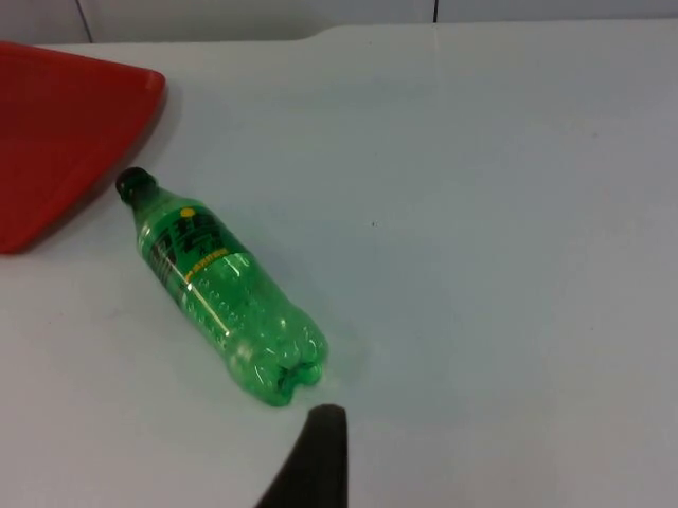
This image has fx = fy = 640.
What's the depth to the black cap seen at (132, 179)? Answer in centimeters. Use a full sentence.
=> From where the picture was taken, the black cap seen at (132, 179) is about 52.6 centimeters away.
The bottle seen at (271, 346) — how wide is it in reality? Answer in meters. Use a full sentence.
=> For the bottle seen at (271, 346), the width is 0.062 meters.
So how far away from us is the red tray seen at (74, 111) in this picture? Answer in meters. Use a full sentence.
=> The red tray seen at (74, 111) lies at roughly 0.638 meters from the camera.
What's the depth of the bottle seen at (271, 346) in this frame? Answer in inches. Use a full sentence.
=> The camera sees the bottle seen at (271, 346) at a depth of 16.3 inches.
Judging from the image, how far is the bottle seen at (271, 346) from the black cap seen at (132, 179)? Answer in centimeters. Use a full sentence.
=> The direct distance between the bottle seen at (271, 346) and the black cap seen at (132, 179) works out to 20.7 centimeters.
